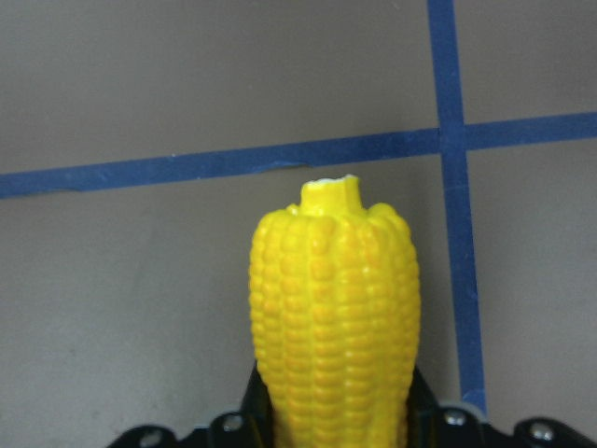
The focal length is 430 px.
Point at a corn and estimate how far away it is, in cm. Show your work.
Location: (334, 299)
Opposite edges: (251, 311), (419, 311)
Span in the image = 419 - 251 = 168 px
True span ≈ 5.2 cm
Depth = focal length · true span / span in the image = 430 · 5.2 / 168 = 13.3 cm
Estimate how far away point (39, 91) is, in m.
0.16
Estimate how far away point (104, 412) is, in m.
0.17
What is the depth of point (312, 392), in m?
0.12
